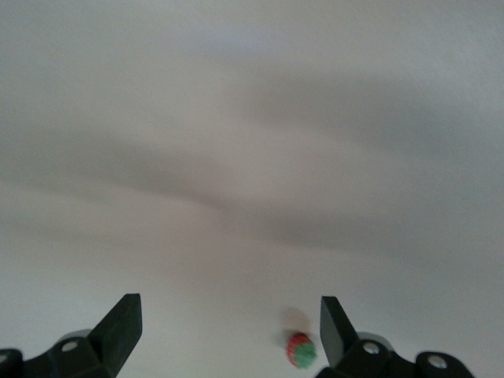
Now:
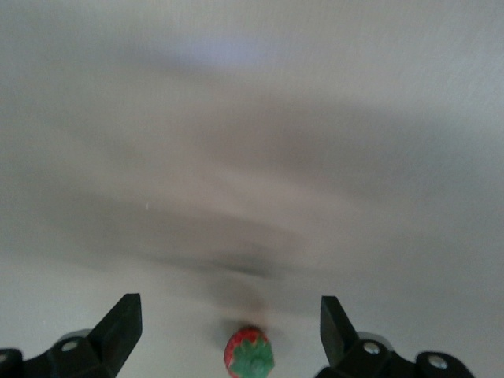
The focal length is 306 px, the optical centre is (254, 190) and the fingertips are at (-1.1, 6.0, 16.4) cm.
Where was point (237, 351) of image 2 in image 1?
[296, 349]
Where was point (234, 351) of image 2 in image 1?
[294, 349]
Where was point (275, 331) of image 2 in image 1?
[314, 335]
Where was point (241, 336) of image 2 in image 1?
[295, 340]
